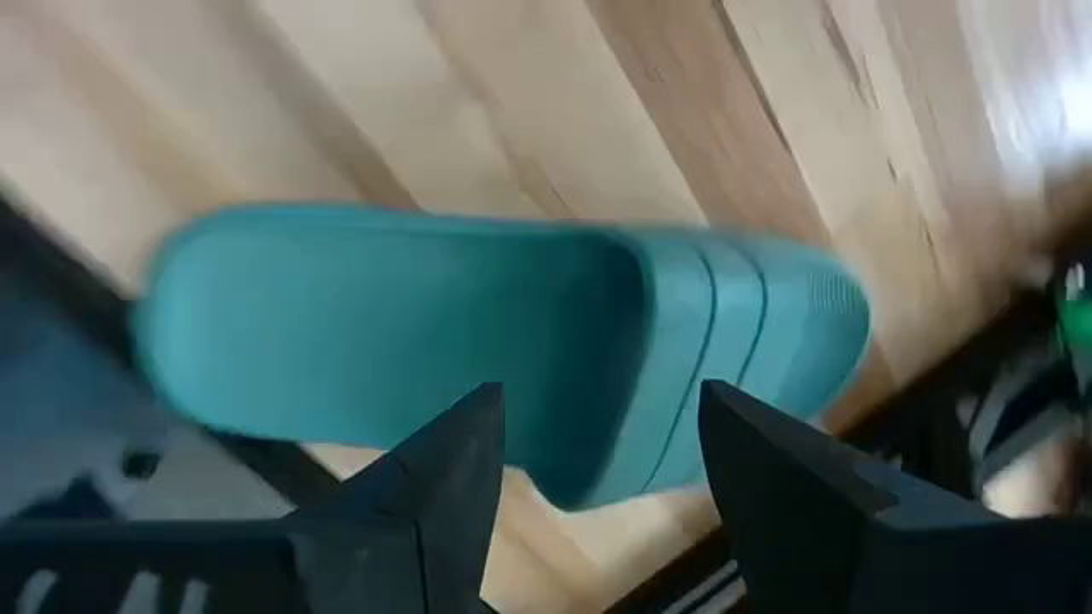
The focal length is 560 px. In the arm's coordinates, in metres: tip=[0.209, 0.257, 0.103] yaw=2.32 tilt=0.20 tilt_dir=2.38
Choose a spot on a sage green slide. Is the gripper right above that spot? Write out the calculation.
Sage green slide: pixel (511, 341)
Going straight down, the gripper lands at: (526, 270)
Error right in the picture ≈ -0.005 m
Error up in the picture ≈ -0.026 m
Picture right, in the arm's axes = (cos(yaw), sin(yaw)) = (cos(2.32), sin(2.32)) = (-0.681, 0.732)
Picture up, in the arm's axes = (-sin(yaw), cos(yaw)) = (-0.732, -0.681)
Move = error right × picture right + error up × picture up = -0.005 × (-0.681, 0.732) + (-0.026) × (-0.732, -0.681) = (0.022, 0.014) m
Goal = tip + move = (0.209, 0.257) + (0.022, 0.014) = (0.231, 0.271) m
Length of the move = √(0.022² + 0.014²) = 0.026 m
Lined up (within 0.02 m)? 0.026 ≥ 0.02, so no
